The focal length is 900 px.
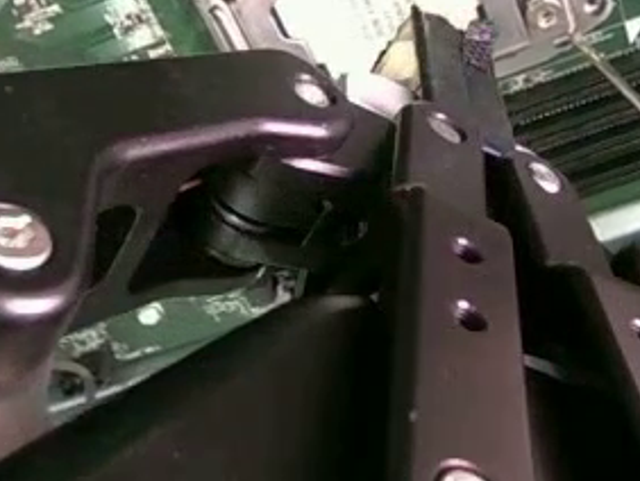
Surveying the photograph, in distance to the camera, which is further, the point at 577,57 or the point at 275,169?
the point at 577,57

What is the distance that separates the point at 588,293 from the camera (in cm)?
9.7

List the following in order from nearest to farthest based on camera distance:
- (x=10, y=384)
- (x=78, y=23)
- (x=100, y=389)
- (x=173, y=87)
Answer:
(x=10, y=384), (x=173, y=87), (x=78, y=23), (x=100, y=389)

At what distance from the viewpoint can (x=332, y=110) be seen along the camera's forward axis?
110 millimetres

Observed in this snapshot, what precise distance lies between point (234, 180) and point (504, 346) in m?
0.040

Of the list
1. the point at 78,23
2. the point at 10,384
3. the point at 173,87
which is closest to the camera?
the point at 10,384

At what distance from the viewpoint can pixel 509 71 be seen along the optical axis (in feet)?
0.734

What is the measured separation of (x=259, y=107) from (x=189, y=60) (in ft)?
0.034

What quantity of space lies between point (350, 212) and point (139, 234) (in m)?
0.027

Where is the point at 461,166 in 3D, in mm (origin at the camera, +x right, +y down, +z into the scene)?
(18, -9, 112)

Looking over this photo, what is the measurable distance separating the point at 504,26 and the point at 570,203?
10.0 centimetres

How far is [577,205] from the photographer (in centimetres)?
12.0

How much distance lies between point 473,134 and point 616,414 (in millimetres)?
49

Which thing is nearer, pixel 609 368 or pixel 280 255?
pixel 609 368

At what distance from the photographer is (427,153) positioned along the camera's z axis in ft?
0.364

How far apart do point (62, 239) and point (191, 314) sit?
20.1cm

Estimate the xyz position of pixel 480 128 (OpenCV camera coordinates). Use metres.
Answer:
(0.023, -0.016, 0.127)

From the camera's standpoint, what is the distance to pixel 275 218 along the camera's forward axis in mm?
110

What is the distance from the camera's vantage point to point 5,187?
0.077 m

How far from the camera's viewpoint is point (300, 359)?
0.266 feet

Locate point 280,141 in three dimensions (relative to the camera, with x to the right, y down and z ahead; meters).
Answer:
(-0.005, -0.011, 0.103)

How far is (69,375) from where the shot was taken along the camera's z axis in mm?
280

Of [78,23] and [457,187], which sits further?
[78,23]
